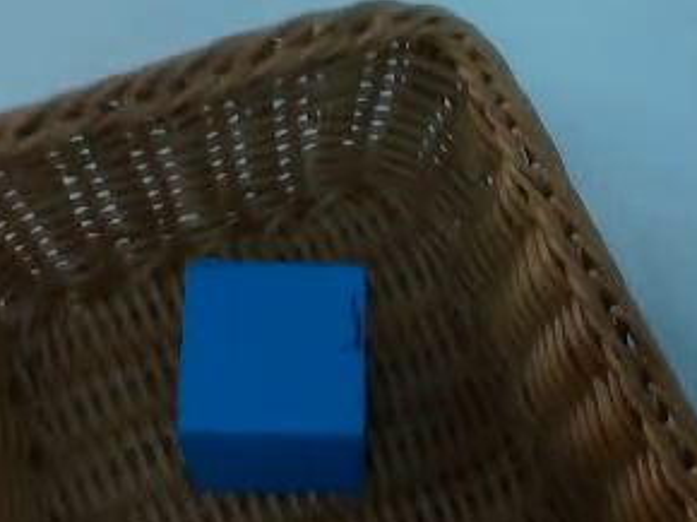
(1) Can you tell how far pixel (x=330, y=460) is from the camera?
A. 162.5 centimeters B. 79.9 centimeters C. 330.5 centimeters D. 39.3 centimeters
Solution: D.
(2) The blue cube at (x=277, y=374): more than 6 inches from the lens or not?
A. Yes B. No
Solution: A.
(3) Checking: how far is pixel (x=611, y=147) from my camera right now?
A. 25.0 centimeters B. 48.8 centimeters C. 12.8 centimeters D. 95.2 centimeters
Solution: B.
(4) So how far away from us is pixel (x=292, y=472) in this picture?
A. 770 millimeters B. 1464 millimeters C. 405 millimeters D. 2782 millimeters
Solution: C.
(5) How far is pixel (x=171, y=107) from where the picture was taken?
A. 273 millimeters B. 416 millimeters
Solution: B.
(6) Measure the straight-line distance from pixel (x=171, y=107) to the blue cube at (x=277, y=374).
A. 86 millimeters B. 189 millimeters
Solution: A.
